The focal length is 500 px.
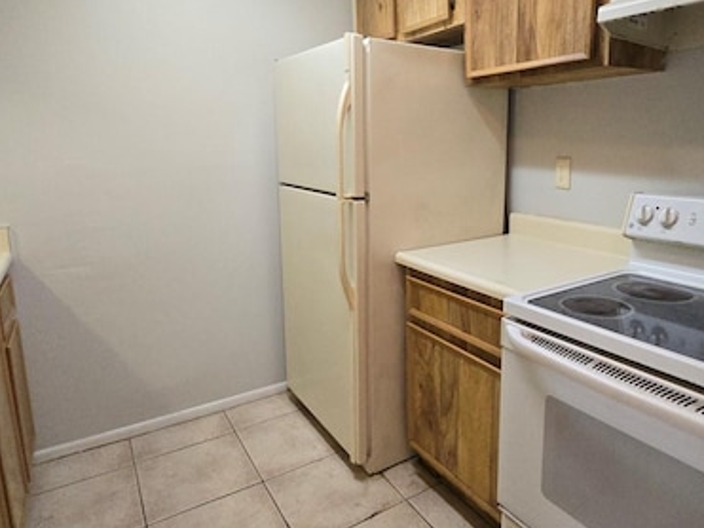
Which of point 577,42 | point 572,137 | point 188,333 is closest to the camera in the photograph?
point 577,42

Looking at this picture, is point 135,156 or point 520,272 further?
point 135,156

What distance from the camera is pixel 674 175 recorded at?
1.45 m

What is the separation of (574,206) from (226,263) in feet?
5.38

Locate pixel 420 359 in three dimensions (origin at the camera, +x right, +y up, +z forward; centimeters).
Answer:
(27, -35, 186)

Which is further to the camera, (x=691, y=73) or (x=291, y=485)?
(x=291, y=485)

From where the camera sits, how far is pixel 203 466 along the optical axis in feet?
7.42

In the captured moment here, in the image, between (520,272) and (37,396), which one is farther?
(37,396)

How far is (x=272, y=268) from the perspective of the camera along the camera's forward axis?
2.66 m

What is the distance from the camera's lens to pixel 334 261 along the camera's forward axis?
198 centimetres

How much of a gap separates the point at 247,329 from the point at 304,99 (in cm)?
121

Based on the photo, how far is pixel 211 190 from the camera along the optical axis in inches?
96.8

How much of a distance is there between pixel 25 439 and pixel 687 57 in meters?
2.60

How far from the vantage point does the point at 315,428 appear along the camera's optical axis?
8.08 feet

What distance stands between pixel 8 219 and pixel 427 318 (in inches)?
66.3

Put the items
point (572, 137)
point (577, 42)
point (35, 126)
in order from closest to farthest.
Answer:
1. point (577, 42)
2. point (572, 137)
3. point (35, 126)

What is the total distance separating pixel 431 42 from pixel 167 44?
3.81 feet

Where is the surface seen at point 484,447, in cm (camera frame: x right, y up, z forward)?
(43, -57, 159)

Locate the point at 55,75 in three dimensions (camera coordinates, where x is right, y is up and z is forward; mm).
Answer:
(-1149, 761, 2115)

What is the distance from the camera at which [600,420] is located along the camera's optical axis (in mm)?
1062

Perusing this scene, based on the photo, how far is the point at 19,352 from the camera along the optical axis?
7.08ft

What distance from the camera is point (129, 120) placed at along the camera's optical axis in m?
2.26

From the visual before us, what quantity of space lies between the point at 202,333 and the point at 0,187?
1000 millimetres
